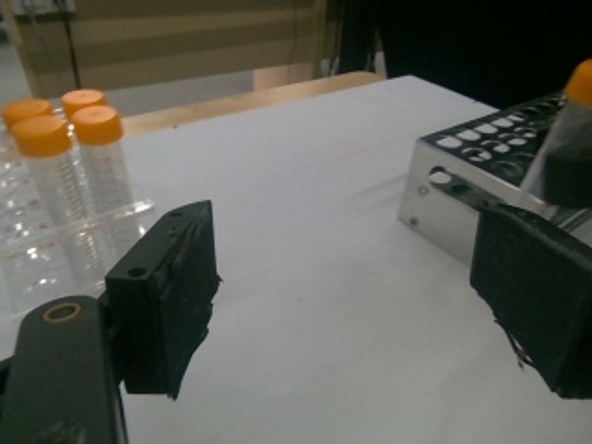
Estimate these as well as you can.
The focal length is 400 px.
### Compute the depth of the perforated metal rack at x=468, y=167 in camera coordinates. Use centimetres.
Around 26.6 centimetres.

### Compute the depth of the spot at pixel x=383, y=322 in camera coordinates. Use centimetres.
Around 25.0 centimetres.

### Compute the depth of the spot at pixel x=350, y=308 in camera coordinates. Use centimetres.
Around 25.9 centimetres.

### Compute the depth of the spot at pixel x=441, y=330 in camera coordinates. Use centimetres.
Around 24.8 centimetres.

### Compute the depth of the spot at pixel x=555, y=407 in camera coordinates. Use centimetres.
Around 21.0 centimetres.

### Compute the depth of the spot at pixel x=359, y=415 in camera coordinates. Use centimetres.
Around 20.3 centimetres.

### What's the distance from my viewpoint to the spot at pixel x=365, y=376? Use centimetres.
Roughly 22.1 centimetres from the viewpoint.

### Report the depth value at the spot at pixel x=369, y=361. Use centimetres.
Its depth is about 22.8 centimetres.

